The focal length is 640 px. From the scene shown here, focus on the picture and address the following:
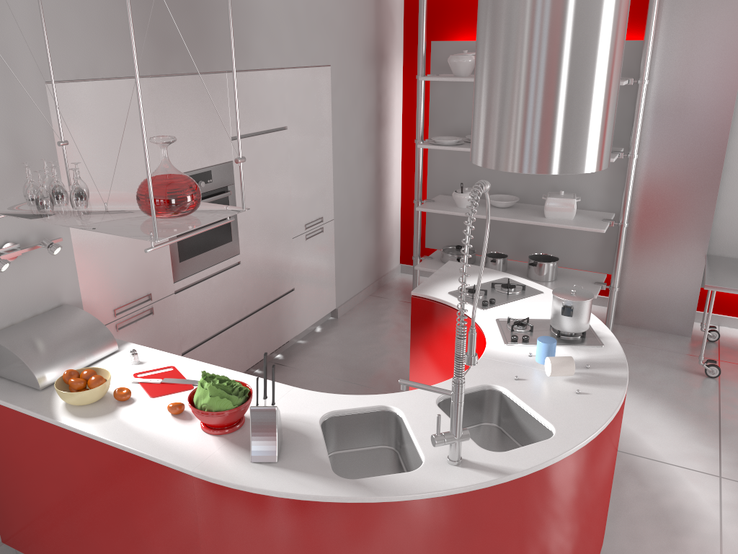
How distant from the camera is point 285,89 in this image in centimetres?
426

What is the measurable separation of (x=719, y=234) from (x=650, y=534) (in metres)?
2.67

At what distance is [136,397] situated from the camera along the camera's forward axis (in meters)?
2.51

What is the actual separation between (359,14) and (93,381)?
144 inches

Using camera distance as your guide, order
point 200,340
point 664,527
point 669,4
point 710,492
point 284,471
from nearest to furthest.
point 284,471, point 664,527, point 710,492, point 200,340, point 669,4

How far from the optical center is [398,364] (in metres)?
4.63

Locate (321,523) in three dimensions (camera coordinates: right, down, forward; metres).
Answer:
(-0.15, 0.77, 2.00)

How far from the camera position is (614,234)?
513cm

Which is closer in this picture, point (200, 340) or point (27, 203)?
point (27, 203)

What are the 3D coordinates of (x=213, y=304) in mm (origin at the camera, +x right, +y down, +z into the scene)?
(-956, 166, 3933)

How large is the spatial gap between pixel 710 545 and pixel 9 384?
3174 millimetres

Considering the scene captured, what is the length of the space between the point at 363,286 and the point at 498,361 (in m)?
3.08

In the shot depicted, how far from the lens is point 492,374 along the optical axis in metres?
2.68

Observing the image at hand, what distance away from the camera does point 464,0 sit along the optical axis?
540 centimetres

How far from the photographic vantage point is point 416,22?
5639 millimetres

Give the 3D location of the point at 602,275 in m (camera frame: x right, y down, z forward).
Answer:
(1.90, -0.01, 5.19)

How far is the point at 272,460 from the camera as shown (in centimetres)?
212

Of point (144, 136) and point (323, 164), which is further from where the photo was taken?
point (323, 164)

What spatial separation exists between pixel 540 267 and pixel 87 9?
140 inches

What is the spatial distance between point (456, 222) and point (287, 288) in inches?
72.4

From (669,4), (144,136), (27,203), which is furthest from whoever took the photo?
(669,4)

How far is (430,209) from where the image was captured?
5.17 metres

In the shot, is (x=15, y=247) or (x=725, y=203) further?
(x=725, y=203)
